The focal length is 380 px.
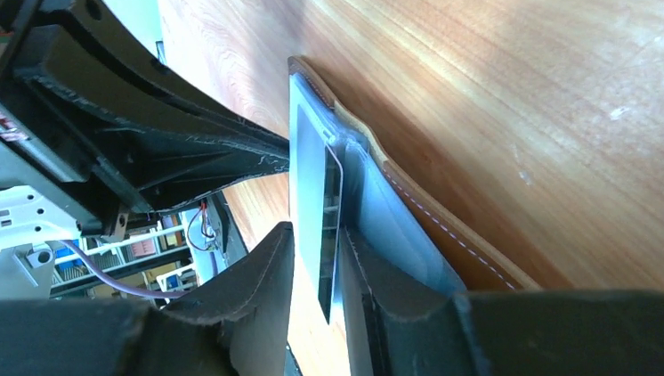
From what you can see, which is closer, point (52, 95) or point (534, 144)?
point (534, 144)

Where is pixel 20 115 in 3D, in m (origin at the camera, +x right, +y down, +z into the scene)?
(-0.098, -0.023, 0.116)

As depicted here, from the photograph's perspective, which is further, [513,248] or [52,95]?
[52,95]

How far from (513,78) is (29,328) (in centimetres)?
9.8

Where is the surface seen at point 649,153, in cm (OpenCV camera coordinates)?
(5.8, -0.6, 7.1)

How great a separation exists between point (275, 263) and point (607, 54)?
0.08 metres

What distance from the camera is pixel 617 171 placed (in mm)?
76

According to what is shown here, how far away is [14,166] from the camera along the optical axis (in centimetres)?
13.2

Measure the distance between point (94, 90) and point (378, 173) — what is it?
103 mm

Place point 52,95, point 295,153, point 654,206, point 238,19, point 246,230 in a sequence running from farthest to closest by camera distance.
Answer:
point 246,230, point 238,19, point 295,153, point 52,95, point 654,206

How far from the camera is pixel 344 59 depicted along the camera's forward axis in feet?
0.50

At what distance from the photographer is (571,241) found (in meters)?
0.09

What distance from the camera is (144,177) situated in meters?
0.18

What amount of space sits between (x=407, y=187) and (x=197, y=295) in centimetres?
6.7

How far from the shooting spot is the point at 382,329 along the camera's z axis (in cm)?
5.9

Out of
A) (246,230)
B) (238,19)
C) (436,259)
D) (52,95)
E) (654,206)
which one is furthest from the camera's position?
(246,230)

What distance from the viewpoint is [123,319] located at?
33 millimetres

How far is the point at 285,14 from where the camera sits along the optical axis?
0.19 m

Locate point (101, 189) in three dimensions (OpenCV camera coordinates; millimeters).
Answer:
(-107, 1, 172)

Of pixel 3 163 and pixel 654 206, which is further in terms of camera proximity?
pixel 3 163

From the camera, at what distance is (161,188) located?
0.641ft

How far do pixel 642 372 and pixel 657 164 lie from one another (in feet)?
0.18

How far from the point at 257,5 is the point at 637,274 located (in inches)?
8.38
